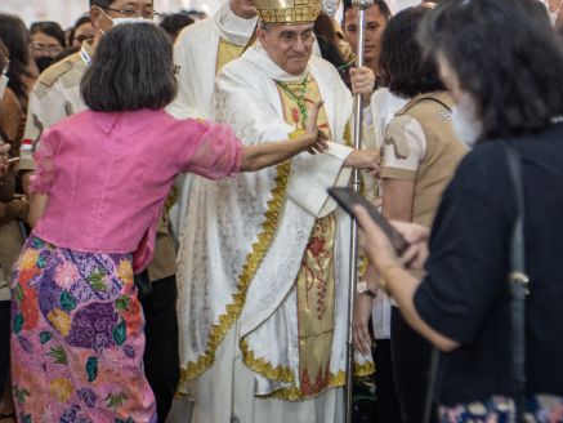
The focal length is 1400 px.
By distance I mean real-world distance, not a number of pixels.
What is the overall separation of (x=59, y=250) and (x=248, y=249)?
115 cm

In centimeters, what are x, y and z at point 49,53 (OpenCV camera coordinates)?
(-142, -97, 856)

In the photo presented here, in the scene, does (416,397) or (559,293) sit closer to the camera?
(559,293)

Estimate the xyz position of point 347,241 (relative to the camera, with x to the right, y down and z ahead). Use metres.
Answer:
(0.24, 0.11, 5.17)

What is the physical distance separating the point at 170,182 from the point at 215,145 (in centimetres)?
17

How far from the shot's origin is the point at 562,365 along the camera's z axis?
249cm

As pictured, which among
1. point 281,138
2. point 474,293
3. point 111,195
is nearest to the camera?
point 474,293

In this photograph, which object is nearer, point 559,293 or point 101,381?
point 559,293

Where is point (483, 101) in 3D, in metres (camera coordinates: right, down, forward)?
(0.37, -0.20, 2.54)

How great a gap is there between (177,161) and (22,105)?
2.38 metres

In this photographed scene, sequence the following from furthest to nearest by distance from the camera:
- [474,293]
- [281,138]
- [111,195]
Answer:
[281,138] > [111,195] > [474,293]

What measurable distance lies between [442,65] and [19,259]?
182 centimetres

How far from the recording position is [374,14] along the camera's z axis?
6.58 m

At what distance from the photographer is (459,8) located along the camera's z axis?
259cm

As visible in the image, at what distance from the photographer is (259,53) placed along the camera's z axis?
16.4 ft

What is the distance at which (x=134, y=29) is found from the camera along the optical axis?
4.00 meters

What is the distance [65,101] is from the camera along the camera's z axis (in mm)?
4993

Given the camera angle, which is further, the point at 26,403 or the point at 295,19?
the point at 295,19

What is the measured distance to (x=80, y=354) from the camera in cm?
394

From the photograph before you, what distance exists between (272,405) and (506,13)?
8.89ft

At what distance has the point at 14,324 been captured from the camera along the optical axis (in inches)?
158

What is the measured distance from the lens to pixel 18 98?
626cm

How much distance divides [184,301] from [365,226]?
2.57 m
